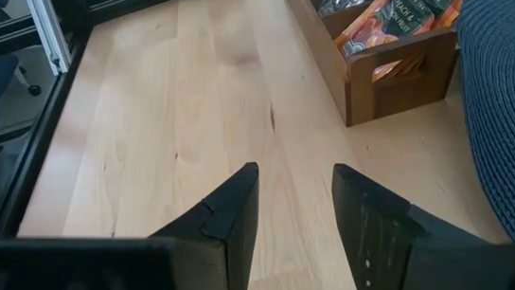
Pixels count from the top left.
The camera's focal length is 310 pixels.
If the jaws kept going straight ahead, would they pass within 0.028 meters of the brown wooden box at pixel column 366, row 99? no
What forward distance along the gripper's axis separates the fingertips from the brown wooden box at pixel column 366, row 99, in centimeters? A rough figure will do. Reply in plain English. Along where the gripper points, the separation between its tips and the brown wooden box at pixel column 366, row 99 is 12 centimeters.
